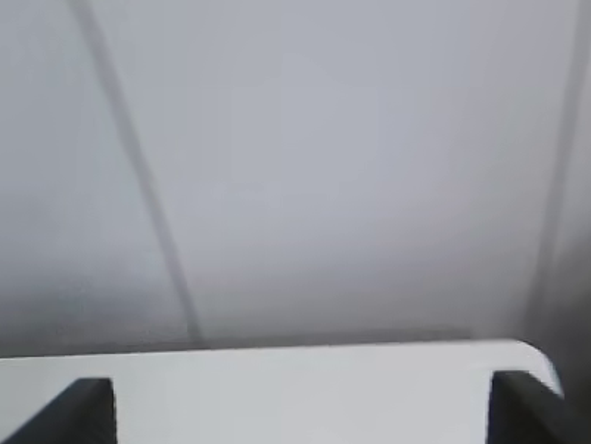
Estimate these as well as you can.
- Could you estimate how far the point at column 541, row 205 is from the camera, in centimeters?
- approximately 70.0 centimeters
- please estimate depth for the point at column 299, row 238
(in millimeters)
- approximately 718 millimeters
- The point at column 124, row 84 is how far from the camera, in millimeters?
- approximately 588 millimeters
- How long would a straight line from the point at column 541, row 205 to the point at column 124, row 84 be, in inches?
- approximately 15.2 inches
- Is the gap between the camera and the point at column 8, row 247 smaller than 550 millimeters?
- no
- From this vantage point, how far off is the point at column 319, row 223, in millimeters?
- approximately 705 millimeters
